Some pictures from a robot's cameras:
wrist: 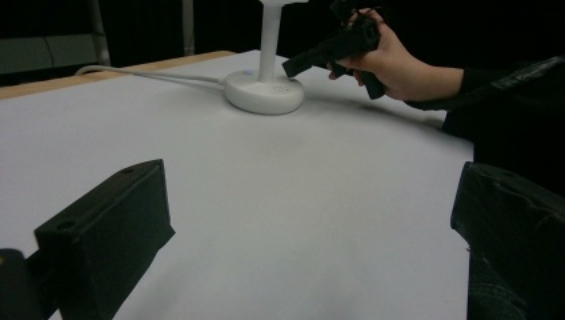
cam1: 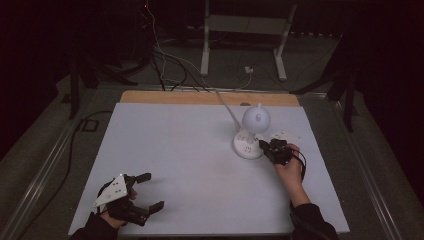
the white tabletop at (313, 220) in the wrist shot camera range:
234 mm
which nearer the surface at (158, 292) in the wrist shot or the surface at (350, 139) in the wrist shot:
The surface at (158, 292) in the wrist shot
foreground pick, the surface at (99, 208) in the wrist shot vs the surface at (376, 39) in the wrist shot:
The surface at (99, 208) in the wrist shot
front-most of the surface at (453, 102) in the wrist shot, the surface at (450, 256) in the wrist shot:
The surface at (450, 256) in the wrist shot
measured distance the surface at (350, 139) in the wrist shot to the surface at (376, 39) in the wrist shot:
131 mm
